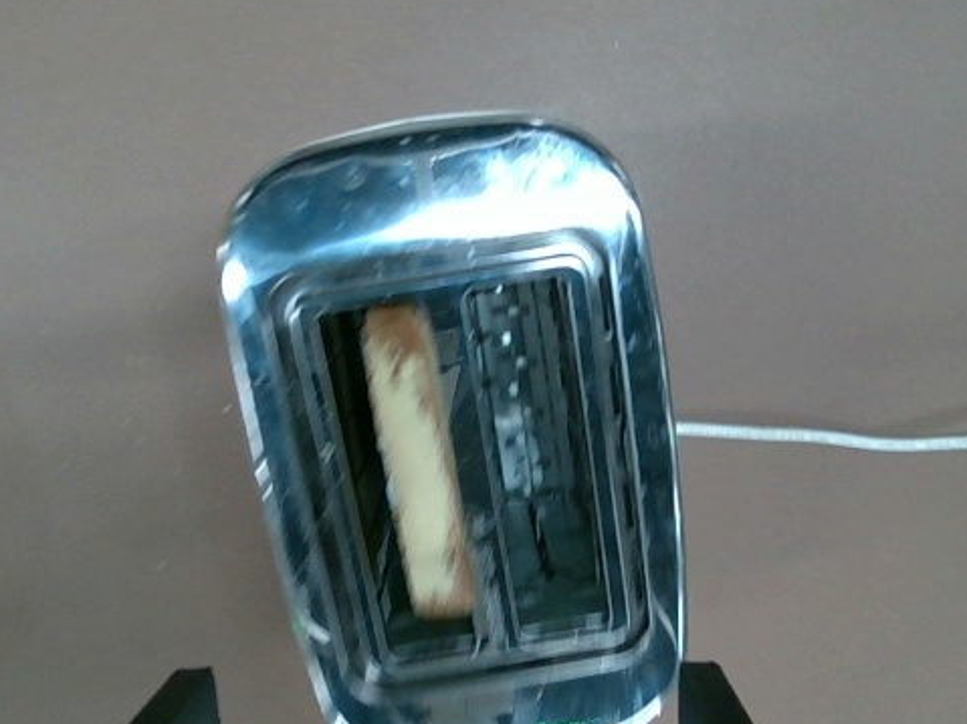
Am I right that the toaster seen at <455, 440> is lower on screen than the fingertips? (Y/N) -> N
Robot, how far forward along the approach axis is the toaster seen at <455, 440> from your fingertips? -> 12.7 centimeters
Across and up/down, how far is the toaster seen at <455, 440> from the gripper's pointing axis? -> left by 0.5 centimeters and up by 2.8 centimeters
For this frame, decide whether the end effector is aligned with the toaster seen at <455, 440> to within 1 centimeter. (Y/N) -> N
